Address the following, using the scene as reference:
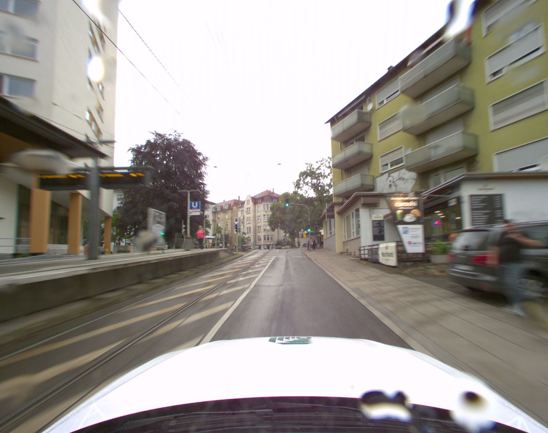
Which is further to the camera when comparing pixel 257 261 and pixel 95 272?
pixel 257 261

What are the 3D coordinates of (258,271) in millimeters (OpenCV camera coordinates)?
(-685, 2511, 11823)

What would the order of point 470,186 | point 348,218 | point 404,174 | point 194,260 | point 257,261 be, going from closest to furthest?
1. point 470,186
2. point 194,260
3. point 257,261
4. point 404,174
5. point 348,218

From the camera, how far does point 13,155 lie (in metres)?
6.37

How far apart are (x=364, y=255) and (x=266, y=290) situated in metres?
9.85

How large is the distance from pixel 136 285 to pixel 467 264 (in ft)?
28.8

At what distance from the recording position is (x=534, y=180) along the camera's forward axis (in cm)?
1082

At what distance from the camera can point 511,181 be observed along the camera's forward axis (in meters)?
10.9

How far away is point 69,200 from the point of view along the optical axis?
2299 centimetres

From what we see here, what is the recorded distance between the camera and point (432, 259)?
9.93 meters

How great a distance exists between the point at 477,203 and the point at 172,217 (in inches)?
1445

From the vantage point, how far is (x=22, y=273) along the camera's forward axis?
460 cm

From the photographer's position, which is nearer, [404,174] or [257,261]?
[257,261]

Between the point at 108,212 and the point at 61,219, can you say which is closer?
the point at 61,219

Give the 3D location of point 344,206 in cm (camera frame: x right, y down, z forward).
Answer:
(604, -77, 2210)

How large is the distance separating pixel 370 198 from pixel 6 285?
56.9 feet

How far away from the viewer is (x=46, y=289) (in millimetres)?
5774

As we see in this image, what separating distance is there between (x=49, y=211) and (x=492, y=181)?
24.6 meters

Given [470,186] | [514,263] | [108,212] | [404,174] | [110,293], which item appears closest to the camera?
[514,263]

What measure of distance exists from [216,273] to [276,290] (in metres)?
4.81

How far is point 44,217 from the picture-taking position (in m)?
16.8

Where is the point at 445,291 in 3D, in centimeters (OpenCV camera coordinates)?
(420, 180, 605)

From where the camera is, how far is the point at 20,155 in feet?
20.9
